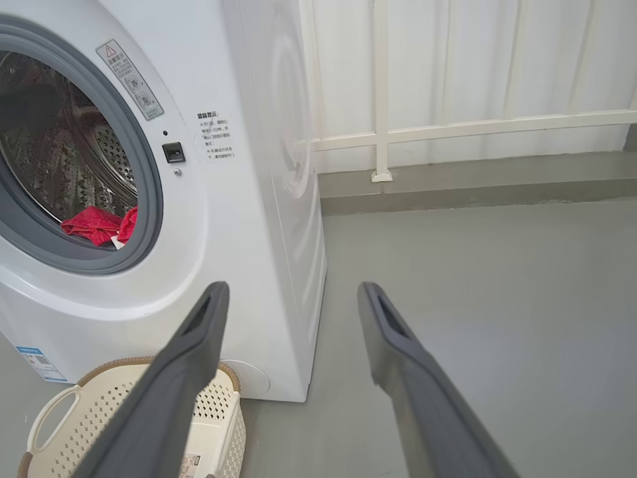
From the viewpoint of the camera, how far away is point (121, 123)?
353 mm

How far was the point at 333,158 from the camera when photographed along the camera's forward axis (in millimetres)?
1409

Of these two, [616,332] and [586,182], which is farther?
[586,182]

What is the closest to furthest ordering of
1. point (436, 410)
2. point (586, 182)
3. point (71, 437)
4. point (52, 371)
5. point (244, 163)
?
point (436, 410), point (244, 163), point (71, 437), point (52, 371), point (586, 182)

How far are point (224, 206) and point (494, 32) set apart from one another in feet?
3.76

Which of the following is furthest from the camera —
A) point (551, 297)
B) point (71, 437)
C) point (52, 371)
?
point (551, 297)

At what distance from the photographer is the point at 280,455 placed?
1.664 ft

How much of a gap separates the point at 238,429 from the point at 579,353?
0.64 meters

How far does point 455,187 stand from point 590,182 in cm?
40.3

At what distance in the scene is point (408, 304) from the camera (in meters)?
0.80

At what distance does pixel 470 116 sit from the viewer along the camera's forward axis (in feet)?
4.05

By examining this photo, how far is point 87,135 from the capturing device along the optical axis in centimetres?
74.2

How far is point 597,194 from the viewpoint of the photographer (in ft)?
3.67

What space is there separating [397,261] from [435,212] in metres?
0.34

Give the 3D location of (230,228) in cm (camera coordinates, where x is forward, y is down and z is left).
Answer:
(38.6, -1.3, 10.6)

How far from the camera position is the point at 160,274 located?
462 mm

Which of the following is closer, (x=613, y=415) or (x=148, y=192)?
(x=148, y=192)

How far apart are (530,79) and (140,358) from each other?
1370mm

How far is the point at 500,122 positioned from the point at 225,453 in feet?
4.25

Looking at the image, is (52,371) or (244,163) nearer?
(244,163)

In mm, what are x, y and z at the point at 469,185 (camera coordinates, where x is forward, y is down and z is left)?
(1184, -180, -518)

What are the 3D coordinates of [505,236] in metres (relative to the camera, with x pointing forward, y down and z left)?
(1.007, -0.004, -0.551)

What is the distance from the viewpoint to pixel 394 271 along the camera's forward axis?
0.92 metres
